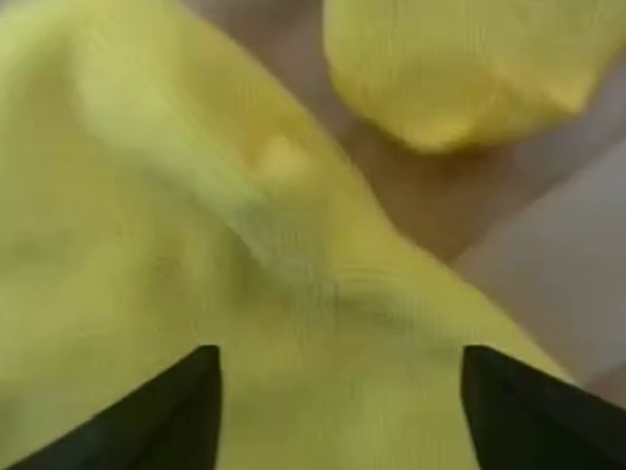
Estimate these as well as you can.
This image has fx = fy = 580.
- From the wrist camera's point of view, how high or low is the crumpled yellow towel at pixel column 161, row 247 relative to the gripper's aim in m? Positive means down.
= -0.018
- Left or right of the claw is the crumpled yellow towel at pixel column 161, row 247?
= left
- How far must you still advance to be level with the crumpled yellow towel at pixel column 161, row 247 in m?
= 0.020
